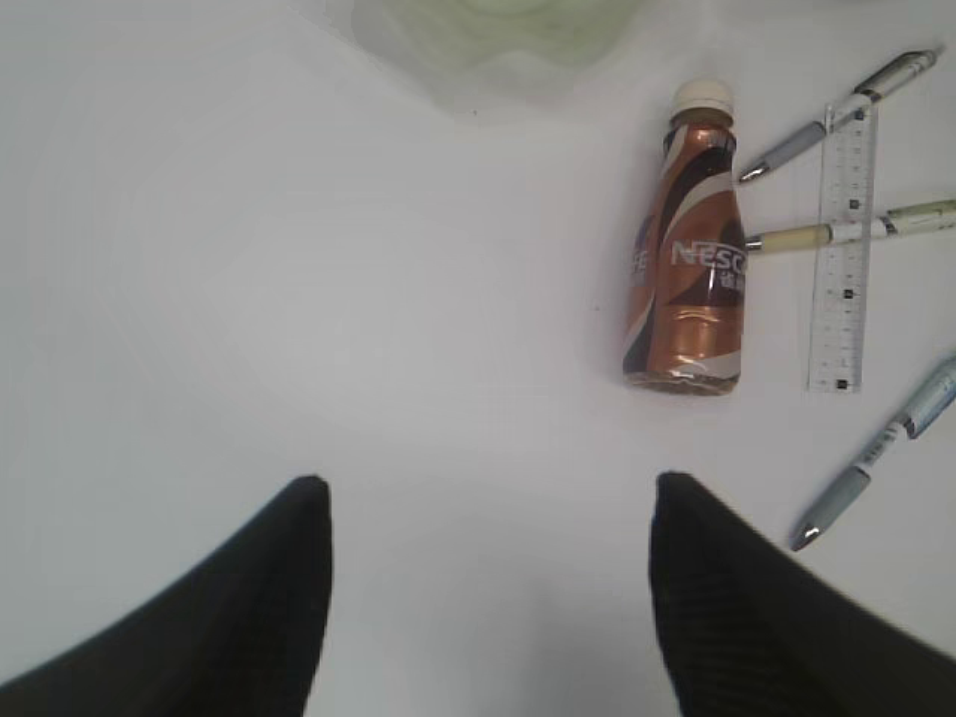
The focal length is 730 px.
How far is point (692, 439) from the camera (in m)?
0.40
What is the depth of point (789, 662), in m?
0.07
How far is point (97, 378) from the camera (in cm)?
40.0
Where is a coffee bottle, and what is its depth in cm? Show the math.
Position in the image: (690, 254)
Opposite edges: (639, 233), (746, 241)
Apparent size = √((746 − 639)² + (241 − 233)²) = 107 px
Physical size ≈ 5.2 cm
Depth = focal length × physical size / apparent size = 730 × 5.2 / 107 = 35.5 cm
